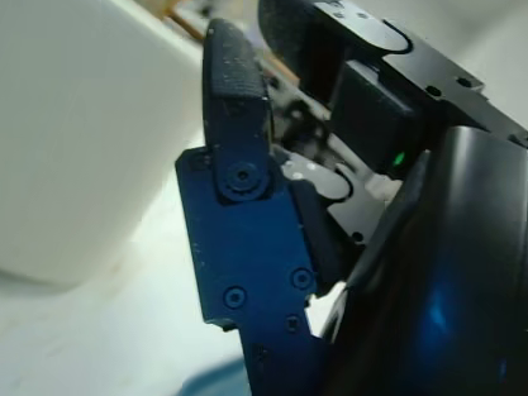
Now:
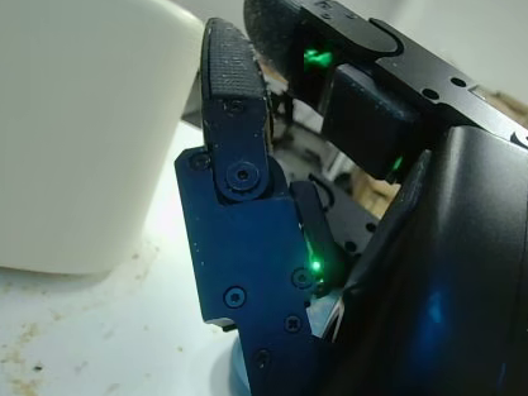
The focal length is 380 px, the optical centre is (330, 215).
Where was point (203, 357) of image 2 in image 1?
[147, 395]
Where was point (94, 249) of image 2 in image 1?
[70, 260]
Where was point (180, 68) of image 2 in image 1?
[190, 105]
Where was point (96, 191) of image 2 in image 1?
[84, 206]
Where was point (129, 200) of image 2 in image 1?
[115, 218]
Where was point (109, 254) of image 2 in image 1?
[85, 267]
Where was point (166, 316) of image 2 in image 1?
[125, 340]
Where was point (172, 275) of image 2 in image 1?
[146, 295]
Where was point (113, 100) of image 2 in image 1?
[116, 125]
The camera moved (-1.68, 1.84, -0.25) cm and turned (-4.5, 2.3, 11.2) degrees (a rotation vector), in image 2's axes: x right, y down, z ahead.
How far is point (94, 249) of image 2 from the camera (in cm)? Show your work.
In image 1: (70, 260)
Lens distortion: small
With the camera's turn undone = (70, 260) rotated by (4.5, -2.3, -11.2) degrees = (61, 283)
Shift in y = 283 − 249 = 34 px
Pixels from centre = 283 − 215 = 68 px
Depth = (focal length × move down − pixels from centre × move ahead) / shift = (380 × 1.84 − 68 × (-0.25)) / 34 = (699.2 − (-17)) / 34 = 716.2 / 34 = 21.1 cm
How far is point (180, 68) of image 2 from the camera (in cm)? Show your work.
In image 1: (190, 105)
Lens distortion: small
With the camera's turn undone = (190, 105) rotated by (4.5, -2.3, -11.2) degrees = (146, 102)
Shift in x = 146 − 180 = -34 px
Pixels from centre = 146 − 330 = -184 px
Depth = (focal length × move right − pixels from centre × move ahead) / shift = (380 × (-1.68) − (-184) × (-0.25)) / (-34) = (-638.4 − 46) / (-34) = -684.4 / (-34) = 20.1 cm
